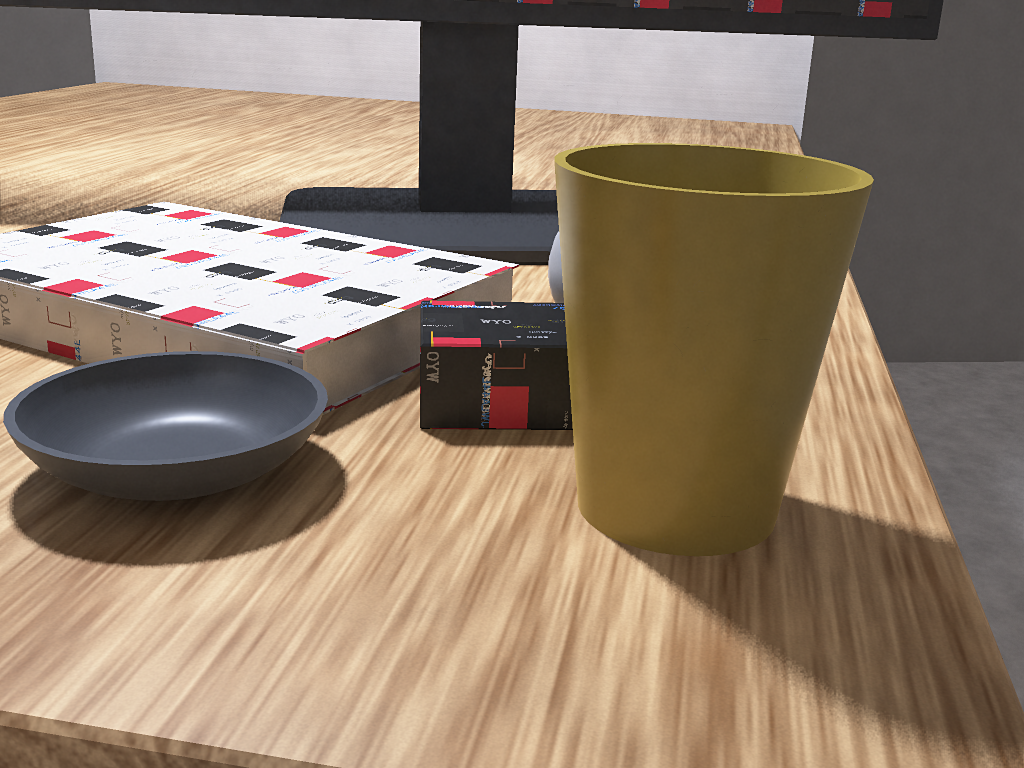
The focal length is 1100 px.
Query: Compute the depth of the bowl at pixel (166, 422) in camera coordinates. Measure in cm. No need to be exact.
Result: 36
Query: Please report the distance between the lens and point (219, 423). Measure in cm. No need to be exact.
Result: 36
Query: Camera distance of the monitor at pixel (485, 101) in cm? No need to be exact.
Result: 64
Query: Answer this for the image: point (435, 115) closer to the camera than the cup at pixel (697, 330)?
Result: Nope.
Query: Which is farther away in this picture, point (989, 313) or point (783, 12)?
Result: point (989, 313)
